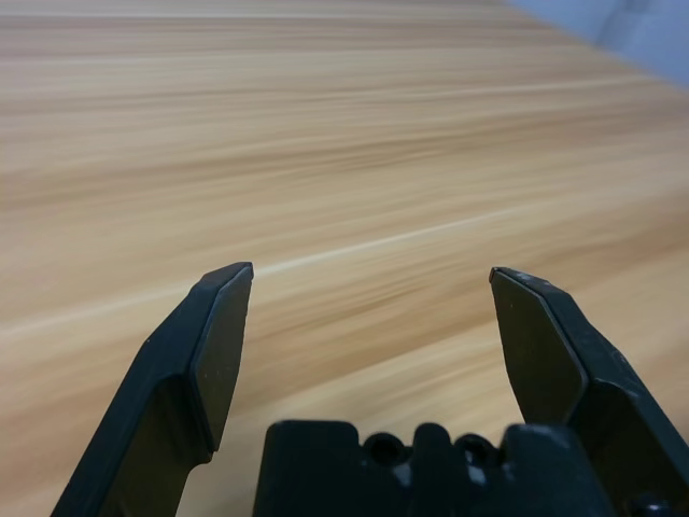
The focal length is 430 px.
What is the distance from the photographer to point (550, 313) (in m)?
0.09

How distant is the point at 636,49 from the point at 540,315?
41.31 inches

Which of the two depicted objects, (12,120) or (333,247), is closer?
(333,247)

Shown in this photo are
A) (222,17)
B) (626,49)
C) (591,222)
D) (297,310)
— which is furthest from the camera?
(626,49)

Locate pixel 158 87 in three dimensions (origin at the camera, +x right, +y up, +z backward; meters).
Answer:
(-0.186, 0.173, -0.422)

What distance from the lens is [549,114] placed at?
0.50m

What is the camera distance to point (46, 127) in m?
0.35

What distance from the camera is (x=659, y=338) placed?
0.27 meters

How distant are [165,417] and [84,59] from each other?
498mm

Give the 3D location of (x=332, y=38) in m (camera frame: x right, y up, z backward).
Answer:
(-0.018, 0.306, -0.581)

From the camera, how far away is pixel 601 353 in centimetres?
8.1

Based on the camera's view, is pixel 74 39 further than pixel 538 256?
Yes

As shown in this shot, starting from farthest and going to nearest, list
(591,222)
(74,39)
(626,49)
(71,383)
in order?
(626,49), (74,39), (591,222), (71,383)

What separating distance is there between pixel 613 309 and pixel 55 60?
550 millimetres

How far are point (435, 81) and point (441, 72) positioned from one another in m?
0.03

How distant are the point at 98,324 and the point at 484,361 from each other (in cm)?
21.4

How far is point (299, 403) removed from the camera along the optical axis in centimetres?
21.1

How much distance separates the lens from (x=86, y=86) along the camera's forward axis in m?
0.40

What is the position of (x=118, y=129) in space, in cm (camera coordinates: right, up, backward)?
(-19.4, 11.3, -36.3)

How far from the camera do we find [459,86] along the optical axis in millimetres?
525

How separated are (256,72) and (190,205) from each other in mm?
239

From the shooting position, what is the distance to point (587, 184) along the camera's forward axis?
0.40 m

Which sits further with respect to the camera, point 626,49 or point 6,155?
point 626,49
